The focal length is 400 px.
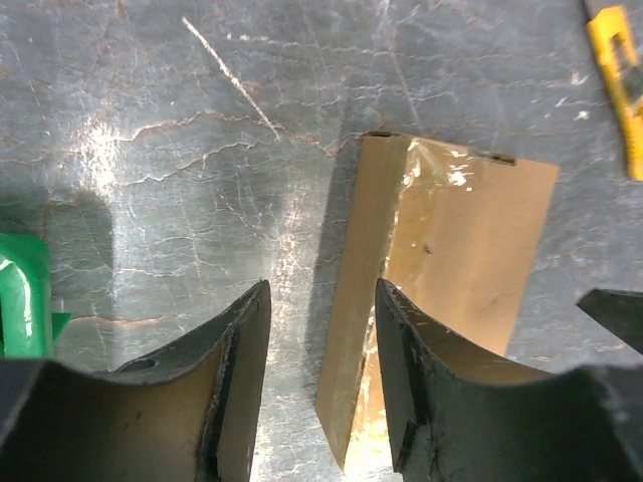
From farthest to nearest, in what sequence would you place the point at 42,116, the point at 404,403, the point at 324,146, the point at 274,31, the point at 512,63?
1. the point at 512,63
2. the point at 324,146
3. the point at 274,31
4. the point at 42,116
5. the point at 404,403

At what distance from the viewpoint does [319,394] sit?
25.0 centimetres

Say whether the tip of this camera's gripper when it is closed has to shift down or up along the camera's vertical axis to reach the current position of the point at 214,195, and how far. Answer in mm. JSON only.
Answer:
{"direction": "up", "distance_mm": 44}

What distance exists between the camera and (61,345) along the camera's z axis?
0.652ft

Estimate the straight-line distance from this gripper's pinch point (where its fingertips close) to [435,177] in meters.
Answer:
0.080

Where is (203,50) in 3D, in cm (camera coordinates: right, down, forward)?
(-5.9, -9.0, 18.4)

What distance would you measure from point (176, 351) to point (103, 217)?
13.5 cm

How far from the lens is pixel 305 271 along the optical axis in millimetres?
231

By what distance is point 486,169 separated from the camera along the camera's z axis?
191 millimetres

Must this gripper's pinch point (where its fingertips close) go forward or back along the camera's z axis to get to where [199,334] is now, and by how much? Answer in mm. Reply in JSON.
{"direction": "back", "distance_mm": 54}

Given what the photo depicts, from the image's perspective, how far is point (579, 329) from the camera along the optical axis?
12.75 inches

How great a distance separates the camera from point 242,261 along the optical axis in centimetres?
21.8

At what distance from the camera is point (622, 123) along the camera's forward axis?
0.274m

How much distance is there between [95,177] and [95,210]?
0.052 ft

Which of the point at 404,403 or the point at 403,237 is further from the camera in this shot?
the point at 403,237

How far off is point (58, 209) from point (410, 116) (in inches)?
7.39

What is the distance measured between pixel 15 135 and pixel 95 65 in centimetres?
4.6

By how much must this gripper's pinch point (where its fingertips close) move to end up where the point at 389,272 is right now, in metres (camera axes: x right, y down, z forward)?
(0.032, -0.005, 0.039)

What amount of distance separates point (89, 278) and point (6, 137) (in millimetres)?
72

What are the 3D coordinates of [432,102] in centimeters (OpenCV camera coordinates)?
(6.1, -8.1, 22.8)

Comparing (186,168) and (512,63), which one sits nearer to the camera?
(186,168)

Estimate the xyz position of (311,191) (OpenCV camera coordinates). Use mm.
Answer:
(-9, -28, 219)

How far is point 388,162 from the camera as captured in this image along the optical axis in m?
0.189

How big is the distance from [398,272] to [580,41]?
0.201 metres

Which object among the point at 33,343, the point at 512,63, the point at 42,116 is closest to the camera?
the point at 33,343

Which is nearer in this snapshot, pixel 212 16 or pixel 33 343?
pixel 33 343

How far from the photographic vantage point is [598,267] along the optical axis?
31.1 cm
